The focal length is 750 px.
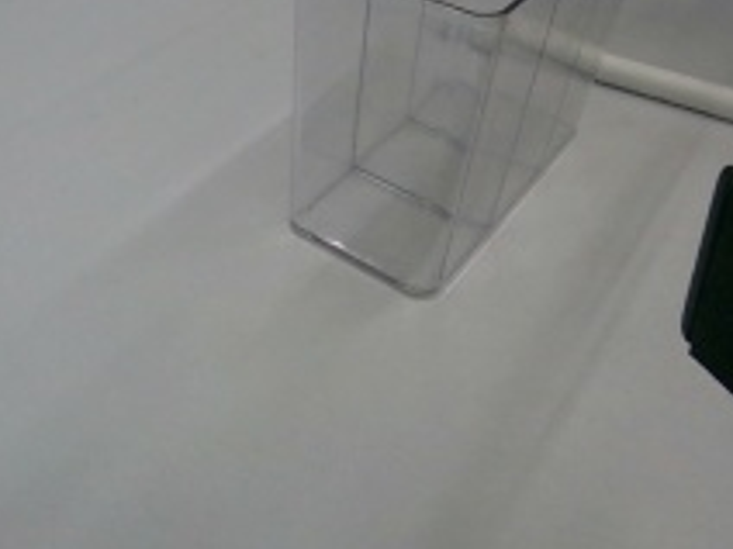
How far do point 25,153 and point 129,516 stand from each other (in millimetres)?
168

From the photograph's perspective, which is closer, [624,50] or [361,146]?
[361,146]

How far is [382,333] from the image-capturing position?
242 mm

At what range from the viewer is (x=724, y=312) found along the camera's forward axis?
8.7 cm

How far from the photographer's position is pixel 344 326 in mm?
243

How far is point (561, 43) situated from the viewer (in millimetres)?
235

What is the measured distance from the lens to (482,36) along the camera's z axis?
186mm

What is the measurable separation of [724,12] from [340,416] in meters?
0.328

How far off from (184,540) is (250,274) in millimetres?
94

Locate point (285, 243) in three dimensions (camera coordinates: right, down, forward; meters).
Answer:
(-0.030, -0.011, 0.267)

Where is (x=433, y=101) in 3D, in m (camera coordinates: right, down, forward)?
(0.018, -0.047, 0.206)

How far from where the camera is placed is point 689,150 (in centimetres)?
32.4

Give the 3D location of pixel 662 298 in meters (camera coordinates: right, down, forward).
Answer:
(0.096, 0.007, 0.263)

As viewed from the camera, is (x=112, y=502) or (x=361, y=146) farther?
(x=361, y=146)

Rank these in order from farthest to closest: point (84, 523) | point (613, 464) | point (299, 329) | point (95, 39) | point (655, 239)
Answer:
point (95, 39) > point (655, 239) > point (299, 329) > point (613, 464) > point (84, 523)

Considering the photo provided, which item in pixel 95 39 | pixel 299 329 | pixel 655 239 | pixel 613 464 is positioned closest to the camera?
pixel 613 464

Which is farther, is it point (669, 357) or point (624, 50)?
point (624, 50)

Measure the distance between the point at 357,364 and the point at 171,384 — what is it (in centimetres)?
5.7

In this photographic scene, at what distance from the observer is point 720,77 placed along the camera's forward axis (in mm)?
366

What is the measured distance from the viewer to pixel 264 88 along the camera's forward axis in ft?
1.099

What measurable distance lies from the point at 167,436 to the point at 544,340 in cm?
12.0

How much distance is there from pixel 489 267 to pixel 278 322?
3.02 inches

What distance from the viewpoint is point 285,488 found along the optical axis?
202mm
